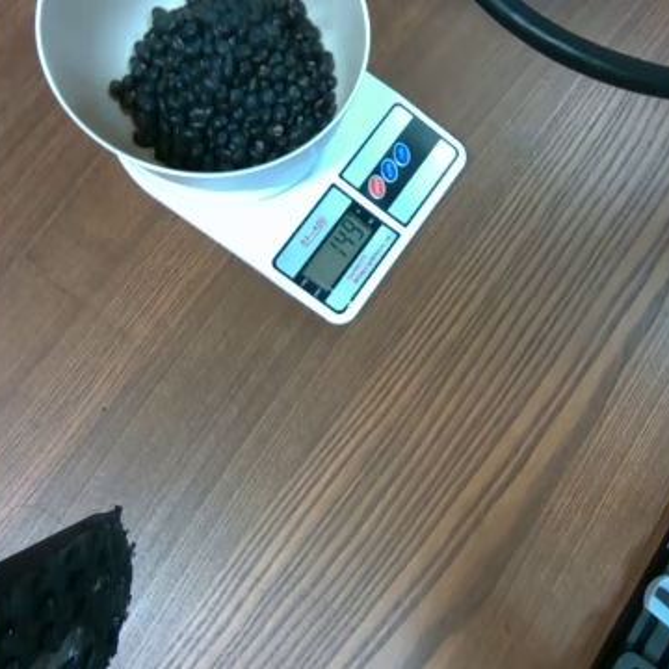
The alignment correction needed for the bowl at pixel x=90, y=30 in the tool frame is 18.4 centimetres to the left and 7.9 centimetres up.
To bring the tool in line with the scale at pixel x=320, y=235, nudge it left.
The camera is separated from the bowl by 33.0 centimetres.
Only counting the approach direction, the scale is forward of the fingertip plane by 30.4 centimetres.
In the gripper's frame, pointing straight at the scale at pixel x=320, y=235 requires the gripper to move down.
